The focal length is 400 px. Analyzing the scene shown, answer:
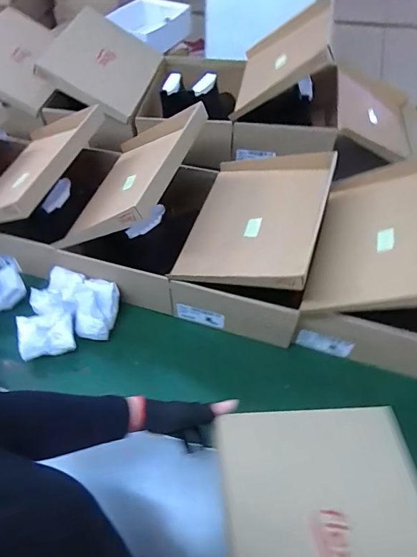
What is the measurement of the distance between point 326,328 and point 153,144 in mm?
572

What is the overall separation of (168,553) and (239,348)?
393 mm

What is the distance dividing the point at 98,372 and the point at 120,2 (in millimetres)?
1788

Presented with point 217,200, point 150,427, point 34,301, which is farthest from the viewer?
point 217,200

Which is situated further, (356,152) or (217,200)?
(356,152)

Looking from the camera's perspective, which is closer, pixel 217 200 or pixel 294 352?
pixel 294 352

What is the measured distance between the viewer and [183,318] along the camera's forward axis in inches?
33.84

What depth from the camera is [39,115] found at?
1.077 meters

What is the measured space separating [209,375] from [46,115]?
802mm

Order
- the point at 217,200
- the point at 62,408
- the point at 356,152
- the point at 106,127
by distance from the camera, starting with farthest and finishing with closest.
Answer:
1. the point at 356,152
2. the point at 106,127
3. the point at 217,200
4. the point at 62,408

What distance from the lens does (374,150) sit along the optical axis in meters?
1.003

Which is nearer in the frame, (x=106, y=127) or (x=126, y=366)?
(x=126, y=366)

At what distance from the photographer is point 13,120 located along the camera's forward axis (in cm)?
108.7

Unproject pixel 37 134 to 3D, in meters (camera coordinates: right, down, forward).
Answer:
(-0.442, -0.366, 1.051)

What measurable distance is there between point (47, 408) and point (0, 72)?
1.058 metres

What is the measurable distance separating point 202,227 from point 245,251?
0.132 meters

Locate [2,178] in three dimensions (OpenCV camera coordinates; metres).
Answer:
(-0.512, -0.246, 0.994)

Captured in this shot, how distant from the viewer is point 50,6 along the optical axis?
214.8 cm

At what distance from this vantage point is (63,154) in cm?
82.9

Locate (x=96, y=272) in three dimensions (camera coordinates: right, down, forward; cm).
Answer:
(-23.3, -1.0, 83.3)

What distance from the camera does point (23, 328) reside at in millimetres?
765

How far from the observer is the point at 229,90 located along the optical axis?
127.6 cm

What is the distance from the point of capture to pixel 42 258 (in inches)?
34.51
